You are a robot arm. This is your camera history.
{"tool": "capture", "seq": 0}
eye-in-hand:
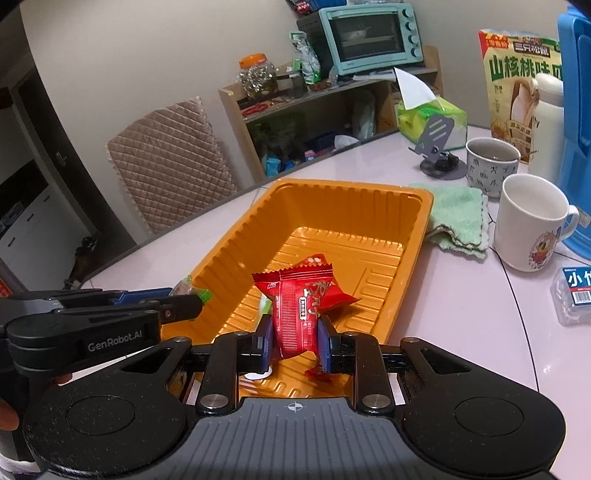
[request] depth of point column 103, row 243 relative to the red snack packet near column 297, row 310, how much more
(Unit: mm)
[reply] 2216mm
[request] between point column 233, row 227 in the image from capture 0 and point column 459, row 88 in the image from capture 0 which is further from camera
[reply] point column 459, row 88 in the image from capture 0
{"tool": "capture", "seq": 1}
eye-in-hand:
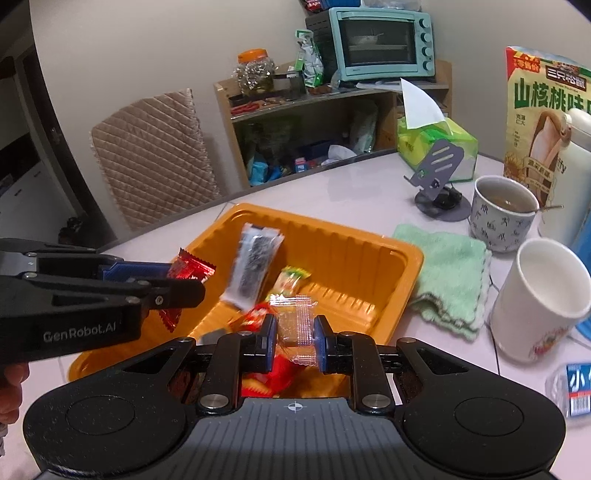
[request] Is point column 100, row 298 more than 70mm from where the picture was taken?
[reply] yep
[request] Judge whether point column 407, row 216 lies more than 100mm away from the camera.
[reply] yep
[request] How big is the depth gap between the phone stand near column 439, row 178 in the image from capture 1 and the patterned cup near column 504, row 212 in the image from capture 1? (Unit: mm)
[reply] 85mm
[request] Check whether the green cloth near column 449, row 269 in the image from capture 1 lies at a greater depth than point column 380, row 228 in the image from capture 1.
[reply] nope
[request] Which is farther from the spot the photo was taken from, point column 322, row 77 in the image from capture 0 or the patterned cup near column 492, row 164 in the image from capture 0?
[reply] point column 322, row 77 in the image from capture 0
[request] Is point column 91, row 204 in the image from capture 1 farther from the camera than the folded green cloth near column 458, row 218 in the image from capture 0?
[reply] yep
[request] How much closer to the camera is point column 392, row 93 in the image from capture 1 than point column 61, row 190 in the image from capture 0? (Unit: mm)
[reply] 1285mm
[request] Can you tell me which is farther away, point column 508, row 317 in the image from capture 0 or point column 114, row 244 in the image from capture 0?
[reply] point column 114, row 244 in the image from capture 0
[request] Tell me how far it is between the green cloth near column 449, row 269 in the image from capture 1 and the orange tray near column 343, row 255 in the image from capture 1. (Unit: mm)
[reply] 109mm
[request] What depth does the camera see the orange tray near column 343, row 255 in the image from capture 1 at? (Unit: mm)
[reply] 254mm
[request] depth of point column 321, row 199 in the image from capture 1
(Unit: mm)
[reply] 419mm
